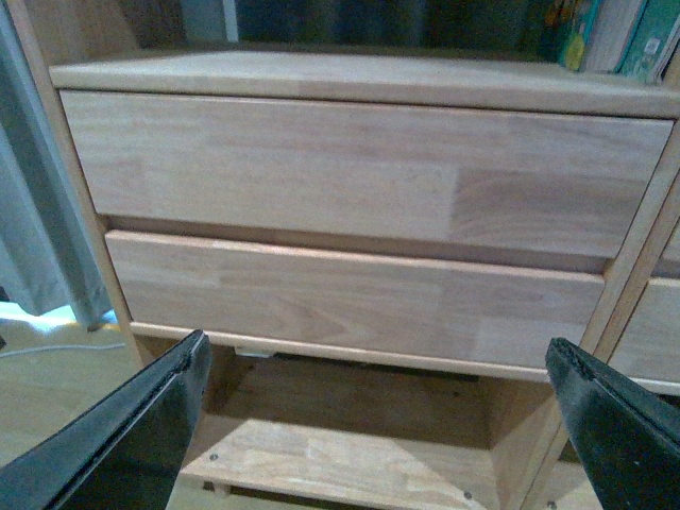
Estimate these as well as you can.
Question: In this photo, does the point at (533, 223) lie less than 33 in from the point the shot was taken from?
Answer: yes

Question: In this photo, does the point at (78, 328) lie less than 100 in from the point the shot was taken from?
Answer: yes

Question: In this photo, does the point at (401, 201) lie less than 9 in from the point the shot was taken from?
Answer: no

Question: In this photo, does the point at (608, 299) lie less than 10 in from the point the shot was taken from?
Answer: no

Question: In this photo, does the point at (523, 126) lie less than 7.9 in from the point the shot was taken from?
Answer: no

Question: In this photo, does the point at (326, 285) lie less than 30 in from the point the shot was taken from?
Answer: yes

